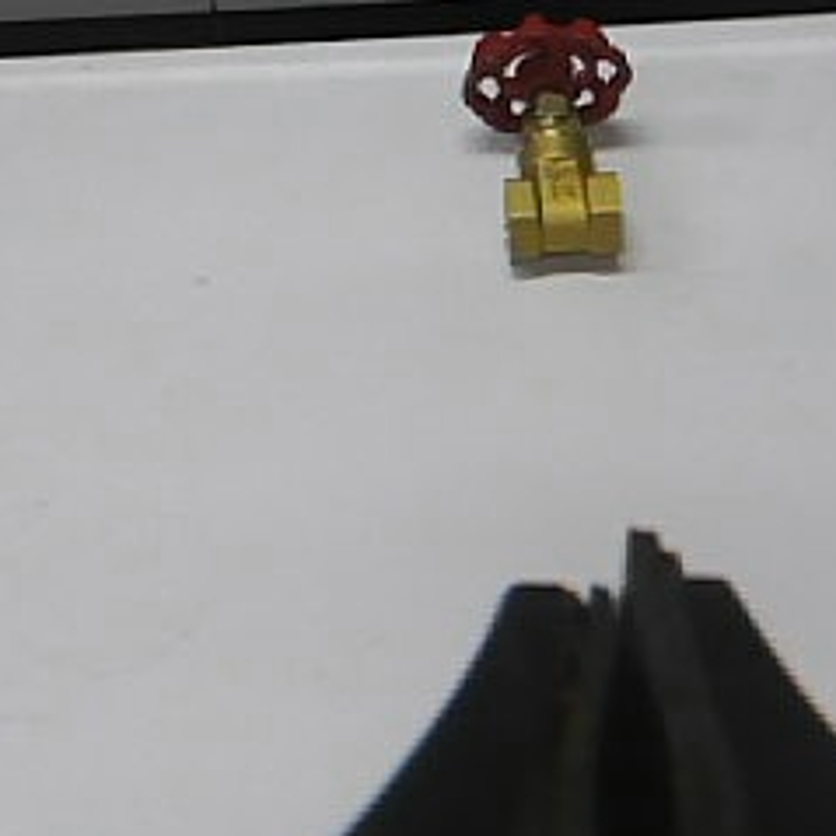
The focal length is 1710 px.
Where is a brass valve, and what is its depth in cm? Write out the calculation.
Pixel: (543, 82)
Edges: (547, 22), (547, 257)
Span in pixels = 257 - 22 = 235 px
Real span: about 7.3 cm
Depth = focal length * real span / span in pixels = 1710 * 7.3 / 235 = 53.1 cm
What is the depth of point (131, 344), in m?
0.48
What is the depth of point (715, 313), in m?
0.49
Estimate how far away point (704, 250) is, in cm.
51.3
